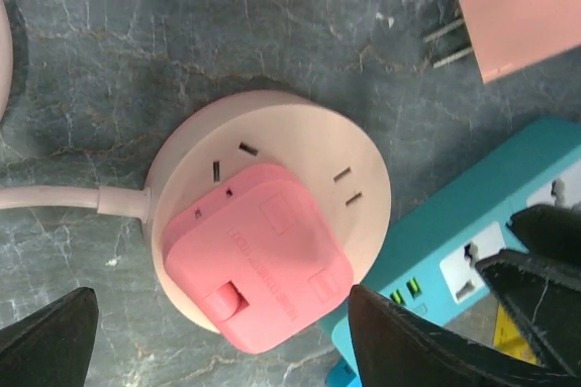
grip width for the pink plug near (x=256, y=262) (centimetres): 5.5
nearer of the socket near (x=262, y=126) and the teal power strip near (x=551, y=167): socket
